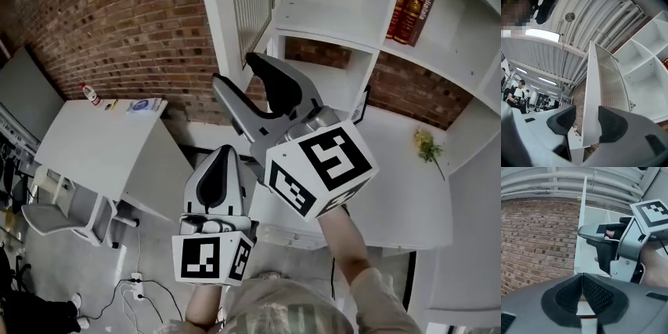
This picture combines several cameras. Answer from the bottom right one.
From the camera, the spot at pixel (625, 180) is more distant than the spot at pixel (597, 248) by 76.7cm.
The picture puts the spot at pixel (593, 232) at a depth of 12.8cm.
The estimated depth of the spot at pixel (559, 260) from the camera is 75.4cm.
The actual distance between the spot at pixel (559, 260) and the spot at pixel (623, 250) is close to 74.8cm.
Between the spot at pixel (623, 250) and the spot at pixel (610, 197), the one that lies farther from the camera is the spot at pixel (610, 197).
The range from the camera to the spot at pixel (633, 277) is 9.7cm.
